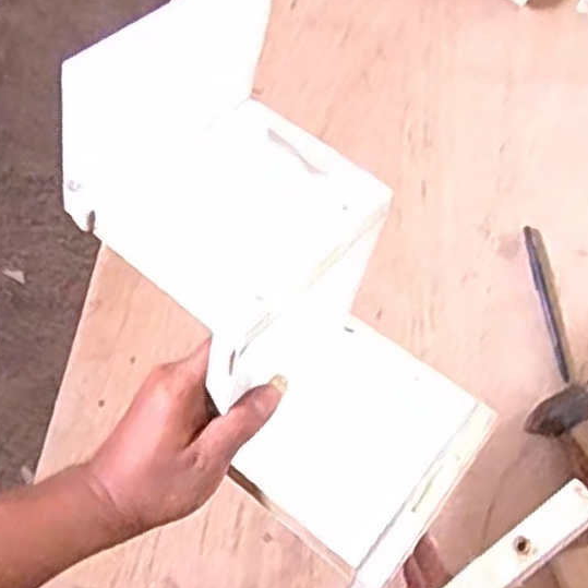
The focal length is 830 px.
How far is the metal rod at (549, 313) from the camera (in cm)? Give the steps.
Edges: (531, 227), (567, 384)
Real size ≈ 15.0 cm
Size in pixels = sqrt((567 - 531)^2 + (384 - 227)^2) = 161 px
Depth = focal length * real size / size in pixels = 830 * 15.0 / 161 = 77.3 cm
